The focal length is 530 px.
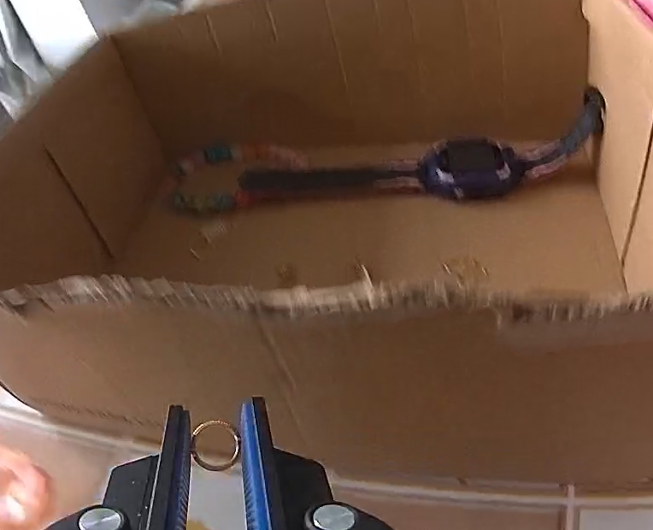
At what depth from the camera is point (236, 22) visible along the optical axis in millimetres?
283

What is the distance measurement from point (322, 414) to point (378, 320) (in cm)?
5.5

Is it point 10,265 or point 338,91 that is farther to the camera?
point 338,91

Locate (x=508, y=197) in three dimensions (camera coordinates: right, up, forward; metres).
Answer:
(0.101, 0.037, 0.276)

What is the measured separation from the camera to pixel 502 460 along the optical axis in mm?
165

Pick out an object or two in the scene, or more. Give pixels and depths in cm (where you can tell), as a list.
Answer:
- open brown cardboard box (389, 378): 13.5 cm
- purple wristwatch (466, 168): 27.8 cm
- colourful beaded bracelet (205, 181)
- small gold ring (214, 444)

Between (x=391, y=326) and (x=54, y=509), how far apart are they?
0.601 feet

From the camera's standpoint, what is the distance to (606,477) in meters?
0.164

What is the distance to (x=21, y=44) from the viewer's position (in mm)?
1547

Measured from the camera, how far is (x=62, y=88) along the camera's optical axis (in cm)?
26.0

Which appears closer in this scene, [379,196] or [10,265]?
[10,265]

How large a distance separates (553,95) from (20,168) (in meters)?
0.291

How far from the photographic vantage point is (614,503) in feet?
0.532

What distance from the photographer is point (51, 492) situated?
20.2cm

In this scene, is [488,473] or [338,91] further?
[338,91]

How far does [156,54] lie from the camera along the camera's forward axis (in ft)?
0.999

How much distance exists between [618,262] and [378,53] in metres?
0.169

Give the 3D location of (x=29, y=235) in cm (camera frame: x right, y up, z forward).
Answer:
(-15.1, 1.7, 24.1)
